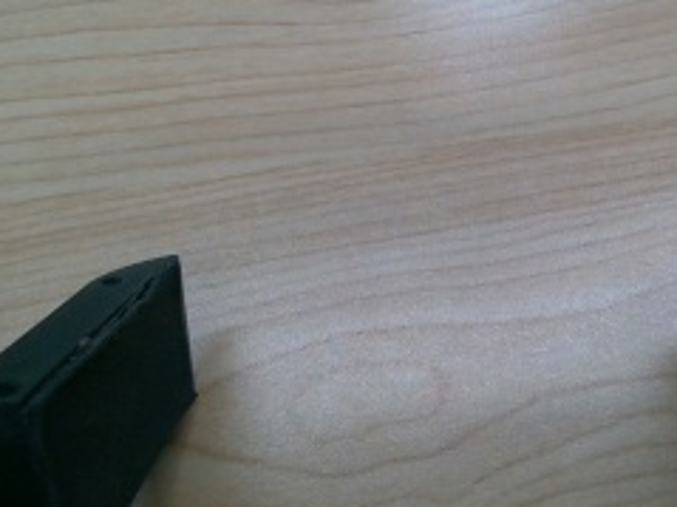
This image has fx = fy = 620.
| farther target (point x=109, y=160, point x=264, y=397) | point x=109, y=160 |
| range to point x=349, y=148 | 12cm |
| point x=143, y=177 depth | 12cm |
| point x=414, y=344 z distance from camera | 10cm |
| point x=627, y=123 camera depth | 12cm |
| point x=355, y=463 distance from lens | 10cm |
